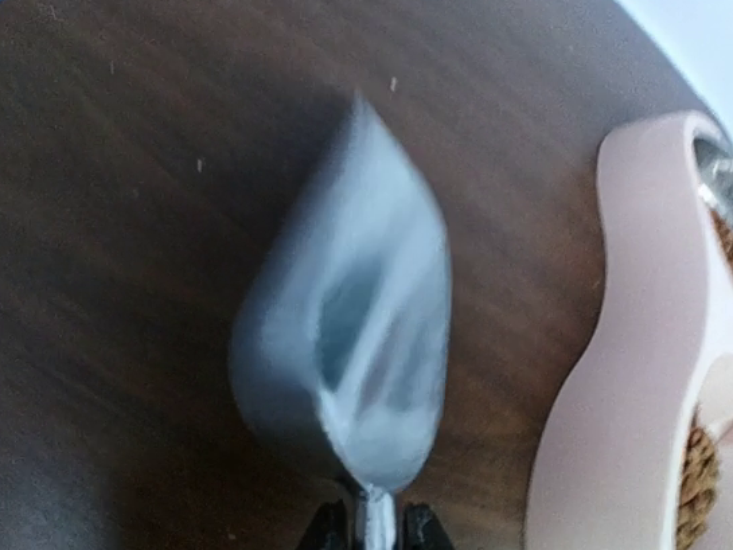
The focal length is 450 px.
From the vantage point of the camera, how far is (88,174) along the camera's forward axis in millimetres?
113

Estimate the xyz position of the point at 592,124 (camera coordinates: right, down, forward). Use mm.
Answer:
(132, -89, 234)

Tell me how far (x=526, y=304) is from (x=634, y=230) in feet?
0.253

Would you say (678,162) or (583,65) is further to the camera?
(583,65)

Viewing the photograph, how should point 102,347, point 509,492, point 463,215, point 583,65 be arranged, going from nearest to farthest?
point 102,347, point 509,492, point 463,215, point 583,65

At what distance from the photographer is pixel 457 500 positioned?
5.28 inches

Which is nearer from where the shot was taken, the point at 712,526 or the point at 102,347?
the point at 102,347

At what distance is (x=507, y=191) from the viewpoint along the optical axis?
18.2 centimetres

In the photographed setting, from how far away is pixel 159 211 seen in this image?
0.394 feet

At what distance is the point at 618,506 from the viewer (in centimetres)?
12.0

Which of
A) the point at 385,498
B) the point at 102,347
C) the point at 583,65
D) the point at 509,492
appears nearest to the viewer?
the point at 385,498

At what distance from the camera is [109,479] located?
9.5 centimetres

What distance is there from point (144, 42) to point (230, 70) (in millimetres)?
34

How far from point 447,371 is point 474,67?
14.4cm

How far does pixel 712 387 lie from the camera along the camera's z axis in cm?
16.7

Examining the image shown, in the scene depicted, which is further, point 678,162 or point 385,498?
point 678,162

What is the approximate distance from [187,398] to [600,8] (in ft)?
1.375

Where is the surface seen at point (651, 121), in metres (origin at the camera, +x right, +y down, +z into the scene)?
(0.162, -0.088, 0.213)

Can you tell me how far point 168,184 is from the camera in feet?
0.404

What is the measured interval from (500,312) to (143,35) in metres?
0.165

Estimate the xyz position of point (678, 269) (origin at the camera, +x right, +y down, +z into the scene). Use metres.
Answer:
(0.135, -0.003, 0.165)

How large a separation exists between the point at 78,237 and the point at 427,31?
0.172 metres

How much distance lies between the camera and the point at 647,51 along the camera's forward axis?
33.6cm
